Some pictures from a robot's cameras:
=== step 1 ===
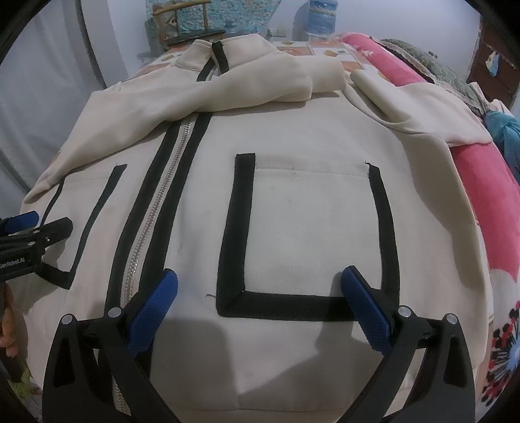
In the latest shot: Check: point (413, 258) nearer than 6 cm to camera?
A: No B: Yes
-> A: No
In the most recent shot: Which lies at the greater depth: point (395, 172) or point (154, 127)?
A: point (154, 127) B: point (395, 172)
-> A: point (154, 127)
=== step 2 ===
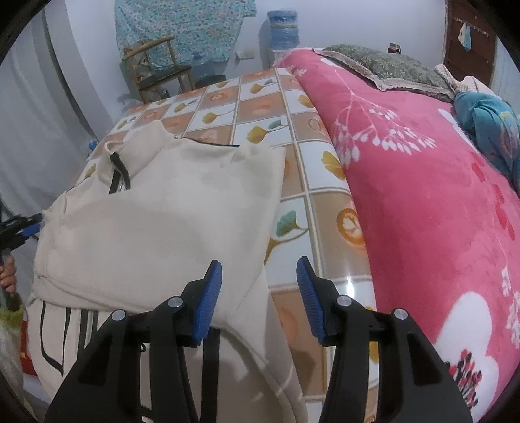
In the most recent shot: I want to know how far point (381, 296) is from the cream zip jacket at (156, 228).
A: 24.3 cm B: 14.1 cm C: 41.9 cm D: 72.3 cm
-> A: 24.3 cm
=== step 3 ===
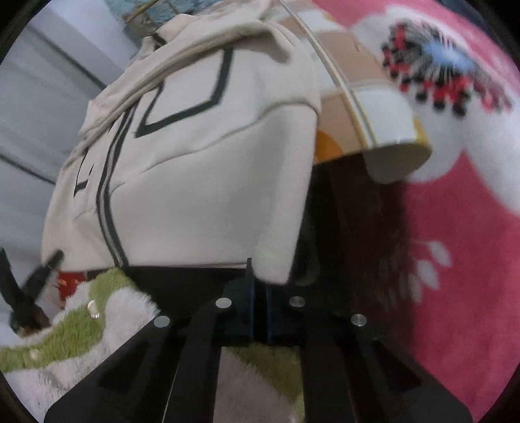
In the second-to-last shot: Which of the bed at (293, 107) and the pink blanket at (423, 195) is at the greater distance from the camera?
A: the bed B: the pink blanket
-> A: the bed
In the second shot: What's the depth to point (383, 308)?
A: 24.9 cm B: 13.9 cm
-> B: 13.9 cm
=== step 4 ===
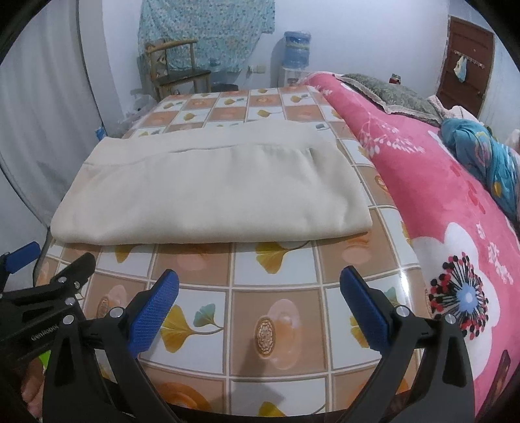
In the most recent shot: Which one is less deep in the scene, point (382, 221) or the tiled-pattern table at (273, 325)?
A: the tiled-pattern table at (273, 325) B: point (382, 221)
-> A: the tiled-pattern table at (273, 325)
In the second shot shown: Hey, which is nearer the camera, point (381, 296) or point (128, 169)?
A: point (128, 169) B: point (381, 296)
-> B: point (381, 296)
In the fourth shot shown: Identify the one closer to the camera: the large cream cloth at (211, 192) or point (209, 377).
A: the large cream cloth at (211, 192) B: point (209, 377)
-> B: point (209, 377)
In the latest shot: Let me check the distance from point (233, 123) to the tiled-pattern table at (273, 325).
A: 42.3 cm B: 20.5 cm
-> A: 42.3 cm
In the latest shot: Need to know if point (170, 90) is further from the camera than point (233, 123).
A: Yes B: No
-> A: Yes
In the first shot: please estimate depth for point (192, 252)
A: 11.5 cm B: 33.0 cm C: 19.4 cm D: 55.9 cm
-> A: 11.5 cm
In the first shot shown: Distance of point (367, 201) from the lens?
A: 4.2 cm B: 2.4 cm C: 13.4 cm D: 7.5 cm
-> C: 13.4 cm
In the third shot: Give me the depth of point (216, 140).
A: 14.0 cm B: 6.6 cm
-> A: 14.0 cm
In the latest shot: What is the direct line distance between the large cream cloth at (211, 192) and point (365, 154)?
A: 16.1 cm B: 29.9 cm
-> B: 29.9 cm
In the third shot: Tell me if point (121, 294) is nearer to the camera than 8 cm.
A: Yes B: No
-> B: No
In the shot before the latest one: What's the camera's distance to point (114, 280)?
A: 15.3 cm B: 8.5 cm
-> A: 15.3 cm
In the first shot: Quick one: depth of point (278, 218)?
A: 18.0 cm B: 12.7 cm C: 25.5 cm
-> B: 12.7 cm
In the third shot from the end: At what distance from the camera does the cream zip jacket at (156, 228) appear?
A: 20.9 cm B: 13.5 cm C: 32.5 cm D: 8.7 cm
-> A: 20.9 cm
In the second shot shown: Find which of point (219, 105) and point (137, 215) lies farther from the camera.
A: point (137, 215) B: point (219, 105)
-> B: point (219, 105)
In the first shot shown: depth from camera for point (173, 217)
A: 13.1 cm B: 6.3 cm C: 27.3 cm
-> A: 13.1 cm
